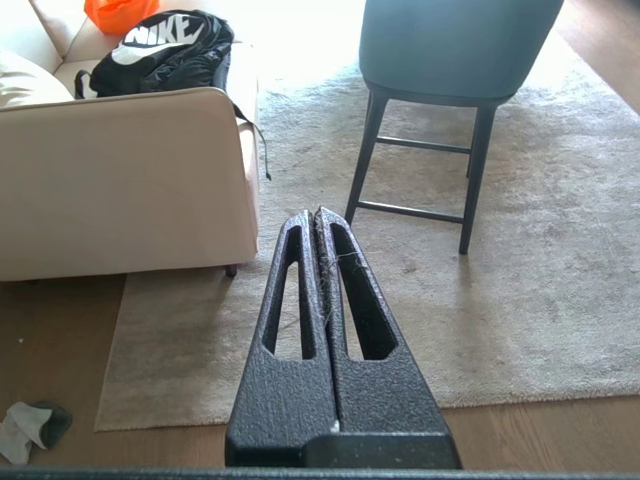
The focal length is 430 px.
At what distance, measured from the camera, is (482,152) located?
1.15 m

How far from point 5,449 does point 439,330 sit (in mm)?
1150

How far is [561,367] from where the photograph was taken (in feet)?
3.77

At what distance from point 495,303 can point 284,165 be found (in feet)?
2.86

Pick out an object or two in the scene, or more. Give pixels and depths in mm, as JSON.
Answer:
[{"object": "small whitish cloth", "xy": [22, 431], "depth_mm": 968}]

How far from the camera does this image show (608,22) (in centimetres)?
238.2

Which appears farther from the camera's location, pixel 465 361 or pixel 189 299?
pixel 189 299

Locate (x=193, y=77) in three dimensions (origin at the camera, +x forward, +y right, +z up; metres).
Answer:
(1.161, -0.355, 0.452)

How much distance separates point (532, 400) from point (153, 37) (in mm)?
1427

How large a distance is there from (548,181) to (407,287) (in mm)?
705

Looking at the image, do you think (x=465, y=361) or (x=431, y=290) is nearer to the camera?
(x=465, y=361)

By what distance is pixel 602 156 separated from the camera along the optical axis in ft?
5.47

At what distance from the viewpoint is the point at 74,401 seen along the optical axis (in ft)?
3.48

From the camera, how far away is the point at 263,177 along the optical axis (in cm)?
159.6

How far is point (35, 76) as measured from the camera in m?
1.01

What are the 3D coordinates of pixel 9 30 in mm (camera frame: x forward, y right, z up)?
(1130, -878, 594)

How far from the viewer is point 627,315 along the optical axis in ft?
4.10

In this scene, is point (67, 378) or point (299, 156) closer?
point (67, 378)
